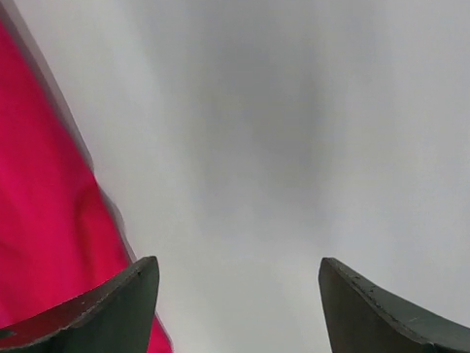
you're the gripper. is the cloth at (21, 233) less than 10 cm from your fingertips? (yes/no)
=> no
